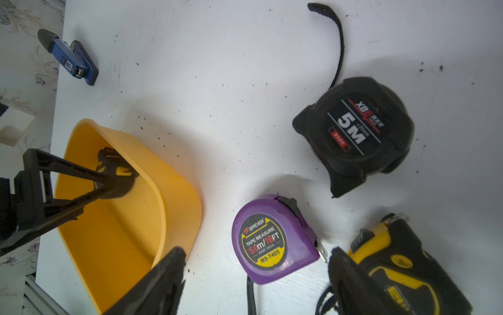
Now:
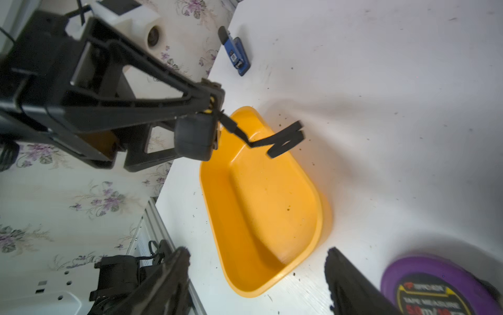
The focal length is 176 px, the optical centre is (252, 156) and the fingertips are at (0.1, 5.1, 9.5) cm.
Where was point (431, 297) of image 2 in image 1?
[259, 231]
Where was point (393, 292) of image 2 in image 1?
[239, 243]
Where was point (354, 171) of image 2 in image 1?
[207, 149]
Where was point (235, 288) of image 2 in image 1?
out of view
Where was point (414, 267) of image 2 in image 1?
[246, 214]
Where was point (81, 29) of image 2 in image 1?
out of view
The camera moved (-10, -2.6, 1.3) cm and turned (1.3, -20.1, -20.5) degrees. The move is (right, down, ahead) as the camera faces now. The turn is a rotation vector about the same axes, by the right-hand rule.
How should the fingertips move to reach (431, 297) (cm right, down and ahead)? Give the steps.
In image 1: (259, 231)
Lens distortion: small
Corrected for the turn = (259, 231) rotated by (-1.3, 20.1, 20.5) degrees = (293, 249)
Disparity in x = 293 - 431 = -138 px
Pixels from centre = 293 - 252 = 41 px
Depth = (focal length * move right - pixels from centre * move ahead) / disparity = (176 * (-10) - 41 * 1.3) / (-138) = (-1760 - 53.3) / (-138) = -1813.3 / (-138) = 13.1 cm
Right of the camera: about 13.3 cm
Down from the camera: about 9.8 cm
Offset = (right, down, depth) - fingertips = (13.3, 9.8, 13.1) - (0.1, 5.1, 9.5) = (13.2, 4.7, 3.6) cm
Between the fingers? no
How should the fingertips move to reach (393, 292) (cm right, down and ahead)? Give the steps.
In image 1: (239, 243)
Lens distortion: small
Corrected for the turn = (239, 243) rotated by (-1.3, 20.1, 20.5) degrees = (269, 249)
Disparity in x = 269 - 393 = -124 px
Pixels from centre = 269 - 252 = 17 px
Depth = (focal length * move right - pixels from centre * move ahead) / disparity = (176 * (-10) - 17 * 1.3) / (-124) = (-1760 - 22.1) / (-124) = -1782.1 / (-124) = 14.4 cm
Right of the camera: about 11.5 cm
Down from the camera: about 10.4 cm
Offset = (right, down, depth) - fingertips = (11.5, 10.4, 14.4) - (0.1, 5.1, 9.5) = (11.4, 5.3, 4.9) cm
Between the fingers? no
